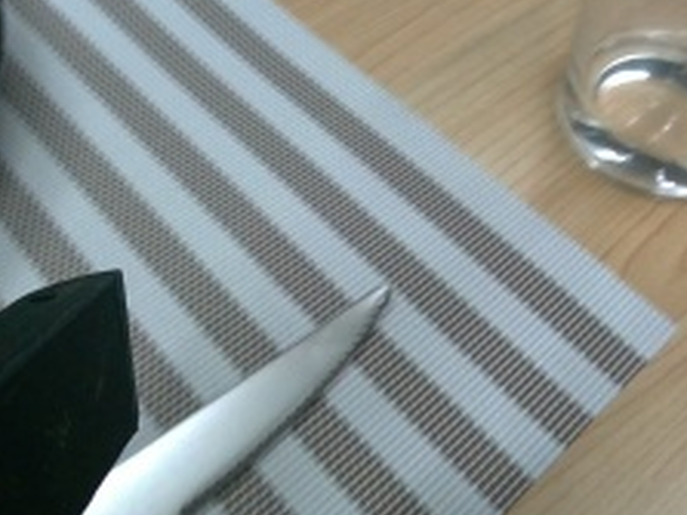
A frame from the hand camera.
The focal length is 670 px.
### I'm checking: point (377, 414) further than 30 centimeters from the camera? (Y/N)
N

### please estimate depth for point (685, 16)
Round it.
Approx. 15 centimeters

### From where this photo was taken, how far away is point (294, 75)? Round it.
Approx. 22 centimeters

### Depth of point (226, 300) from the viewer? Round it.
Approx. 18 centimeters

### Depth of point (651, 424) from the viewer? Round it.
Approx. 16 centimeters

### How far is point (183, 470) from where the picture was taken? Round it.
Approx. 15 centimeters

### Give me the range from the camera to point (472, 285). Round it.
Approx. 18 centimeters

